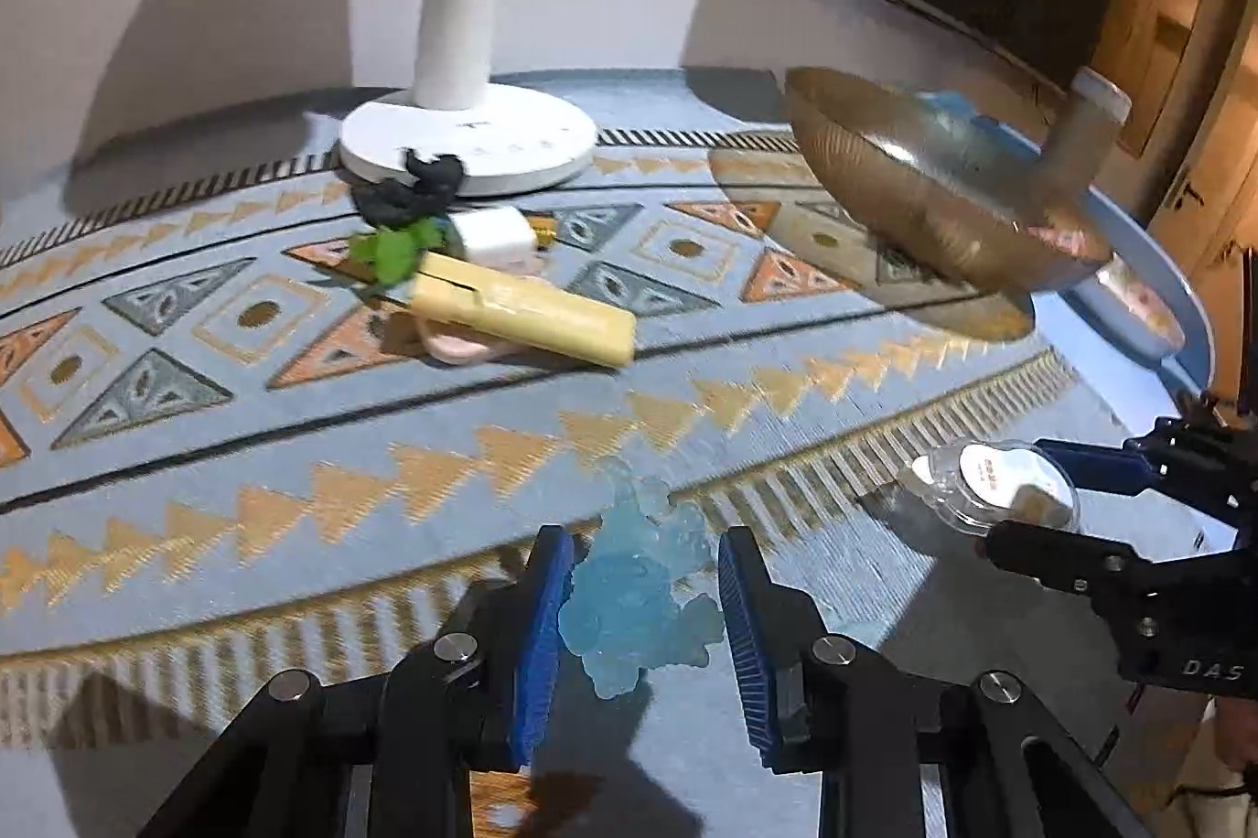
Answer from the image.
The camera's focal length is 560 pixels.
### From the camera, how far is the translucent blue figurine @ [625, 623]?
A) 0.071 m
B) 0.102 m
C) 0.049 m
B)

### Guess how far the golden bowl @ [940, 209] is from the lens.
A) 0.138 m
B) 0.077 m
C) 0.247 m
C)

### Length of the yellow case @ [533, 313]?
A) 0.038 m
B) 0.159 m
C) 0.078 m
C)

